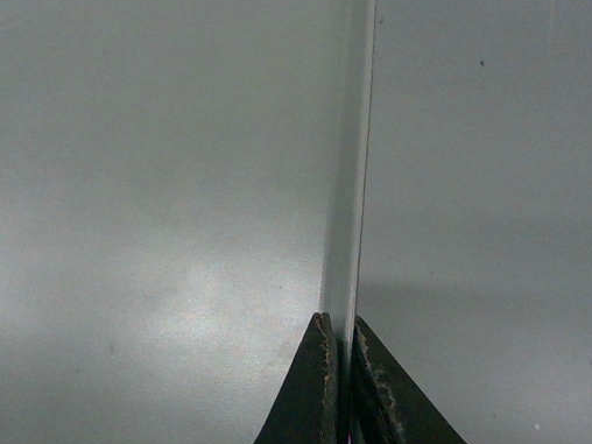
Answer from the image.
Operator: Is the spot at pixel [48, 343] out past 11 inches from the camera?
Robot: No
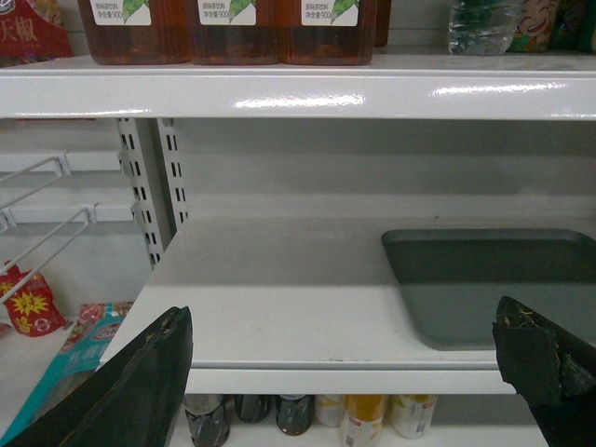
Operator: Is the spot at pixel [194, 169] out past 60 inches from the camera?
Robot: No
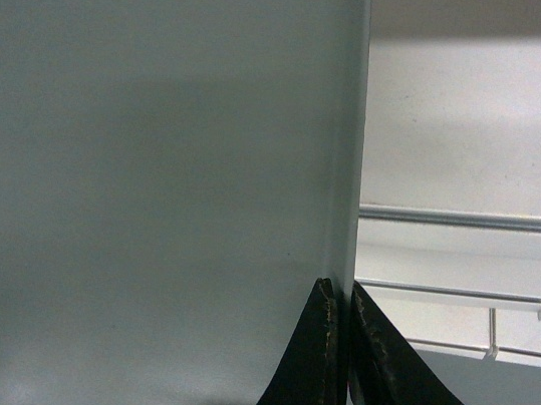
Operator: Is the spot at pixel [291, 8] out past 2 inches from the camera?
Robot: Yes
